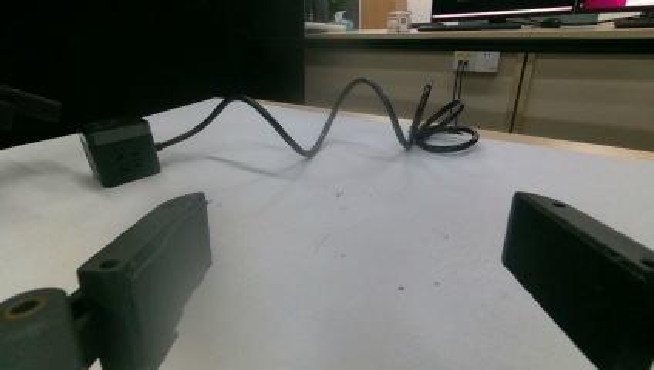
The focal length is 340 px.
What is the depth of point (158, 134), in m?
0.493
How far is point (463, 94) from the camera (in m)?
1.407
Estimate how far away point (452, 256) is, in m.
0.222
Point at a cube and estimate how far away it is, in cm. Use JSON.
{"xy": [121, 151], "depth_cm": 33.2}
